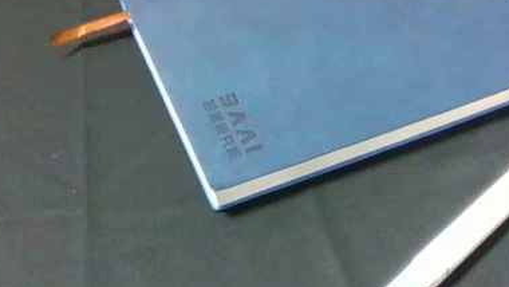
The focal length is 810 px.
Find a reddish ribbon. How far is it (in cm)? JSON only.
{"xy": [89, 31], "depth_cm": 45.2}
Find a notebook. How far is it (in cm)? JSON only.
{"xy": [342, 50], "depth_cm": 43.7}
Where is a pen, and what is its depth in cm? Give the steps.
Pixel: (478, 223)
Endpoints: (466, 208), (492, 235)
Apparent size = sqrt((492 - 466)**2 + (235 - 208)**2) = 37 px
Physical size ~ 1.8 cm
Distance = focal length * physical size / apparent size = 810 * 1.8 / 37 = 39.4 cm
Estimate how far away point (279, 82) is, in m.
0.423
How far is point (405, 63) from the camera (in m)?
0.433
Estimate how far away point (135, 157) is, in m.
0.417
